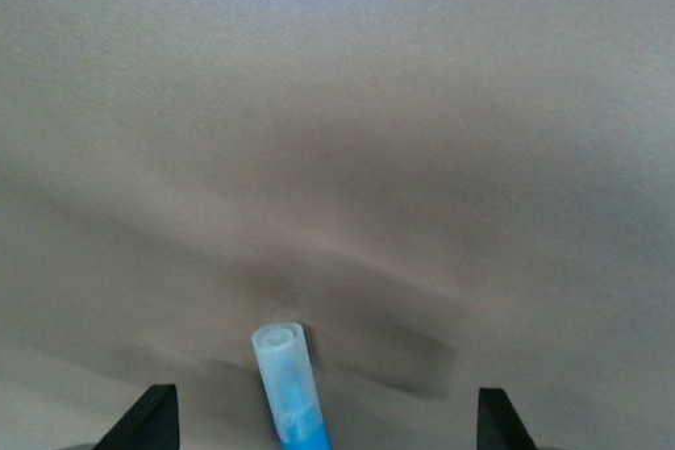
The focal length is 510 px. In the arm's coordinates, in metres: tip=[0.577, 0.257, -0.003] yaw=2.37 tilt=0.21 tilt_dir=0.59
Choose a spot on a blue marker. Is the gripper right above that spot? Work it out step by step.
Blue marker: pixel (298, 425)
Where the gripper would land: (334, 395)
Error right in the picture ≈ -0.011 m
Error up in the picture ≈ -0.005 m
Picture right, in the arm's axes = (cos(yaw), sin(yaw)) = (cos(2.37), sin(2.37)) = (-0.717, 0.697)
Picture up, in the arm's axes = (-sin(yaw), cos(yaw)) = (-0.697, -0.717)
Move = error right × picture right + error up × picture up = -0.011 × (-0.717, 0.697) + (-0.005) × (-0.697, -0.717) = (0.011, -0.004) m
Goal = tip + move = (0.577, 0.257) + (0.011, -0.004) = (0.588, 0.253) m
Distance to move = √(0.011² + (-0.004)²) = 0.012 m
Lined up (within 0.02 m)? 0.012 < 0.02, so yes
